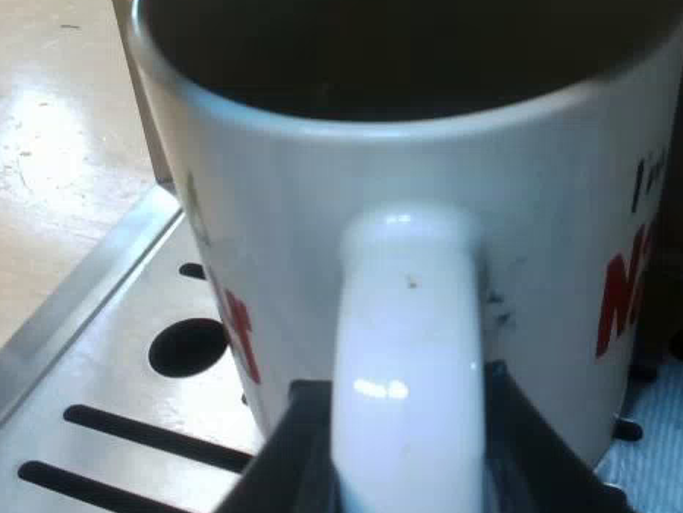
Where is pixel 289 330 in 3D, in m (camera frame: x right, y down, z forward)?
(-0.008, 0.011, 0.139)

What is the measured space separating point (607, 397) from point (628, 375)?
0.028 metres

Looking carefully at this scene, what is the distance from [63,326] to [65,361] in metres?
0.014

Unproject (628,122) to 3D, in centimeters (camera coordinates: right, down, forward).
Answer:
(3.9, -1.8, 12.0)

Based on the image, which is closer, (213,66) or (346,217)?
(346,217)

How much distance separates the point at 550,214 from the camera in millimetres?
121

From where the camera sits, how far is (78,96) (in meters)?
0.428

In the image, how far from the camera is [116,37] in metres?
0.466

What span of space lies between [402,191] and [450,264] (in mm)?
12

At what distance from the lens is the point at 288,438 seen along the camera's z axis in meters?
0.090

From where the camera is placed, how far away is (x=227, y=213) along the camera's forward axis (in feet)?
0.430

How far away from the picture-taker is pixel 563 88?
11.6 centimetres

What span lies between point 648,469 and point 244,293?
0.293ft

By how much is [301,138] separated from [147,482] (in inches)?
4.19

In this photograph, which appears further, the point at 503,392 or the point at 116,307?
the point at 116,307

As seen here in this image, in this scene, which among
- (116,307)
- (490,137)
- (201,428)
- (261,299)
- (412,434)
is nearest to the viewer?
(412,434)

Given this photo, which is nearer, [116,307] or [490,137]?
[490,137]

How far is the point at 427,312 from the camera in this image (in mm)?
100

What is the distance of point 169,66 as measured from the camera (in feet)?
0.429

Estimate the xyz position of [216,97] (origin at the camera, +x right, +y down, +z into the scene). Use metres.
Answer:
(-0.017, -0.021, 0.120)

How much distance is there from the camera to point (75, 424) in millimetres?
206

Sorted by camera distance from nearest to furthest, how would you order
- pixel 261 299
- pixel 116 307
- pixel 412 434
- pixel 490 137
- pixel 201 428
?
1. pixel 412 434
2. pixel 490 137
3. pixel 261 299
4. pixel 201 428
5. pixel 116 307
